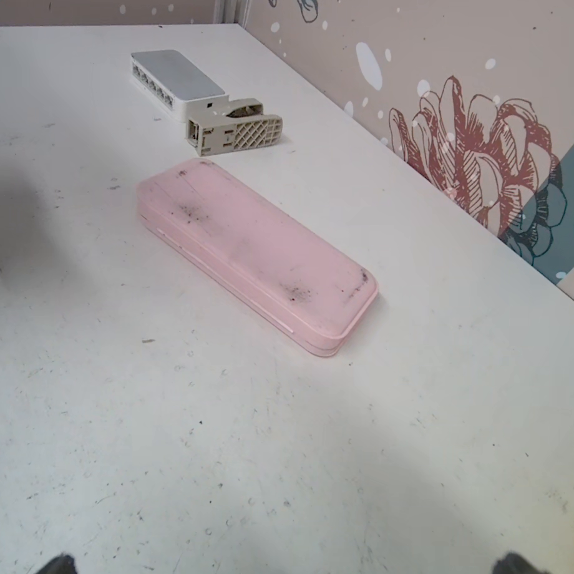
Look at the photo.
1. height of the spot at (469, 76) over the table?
9.9 centimeters
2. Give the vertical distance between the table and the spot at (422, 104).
4.7 centimeters
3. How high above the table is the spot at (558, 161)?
8.1 centimeters
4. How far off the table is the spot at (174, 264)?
0.0 centimeters
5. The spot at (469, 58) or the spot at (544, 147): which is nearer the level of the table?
the spot at (544, 147)
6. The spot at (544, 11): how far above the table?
17.9 centimeters
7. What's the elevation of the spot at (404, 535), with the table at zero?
0.0 centimeters
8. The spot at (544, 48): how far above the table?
15.4 centimeters
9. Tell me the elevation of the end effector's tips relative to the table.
14.6 centimeters
